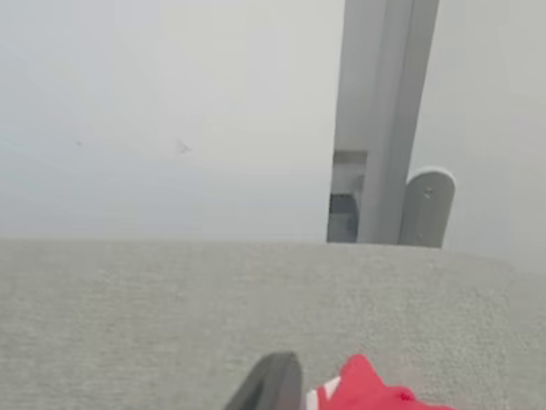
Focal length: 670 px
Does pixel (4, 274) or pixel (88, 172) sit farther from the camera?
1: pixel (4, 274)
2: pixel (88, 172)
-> 2: pixel (88, 172)
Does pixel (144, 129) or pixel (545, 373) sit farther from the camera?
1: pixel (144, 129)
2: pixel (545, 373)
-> 1: pixel (144, 129)
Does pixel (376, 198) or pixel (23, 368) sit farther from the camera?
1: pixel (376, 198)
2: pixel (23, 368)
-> 1: pixel (376, 198)
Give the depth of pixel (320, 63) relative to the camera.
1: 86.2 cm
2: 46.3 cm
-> 2: 46.3 cm
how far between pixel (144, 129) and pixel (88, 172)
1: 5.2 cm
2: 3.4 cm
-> 1: 5.2 cm
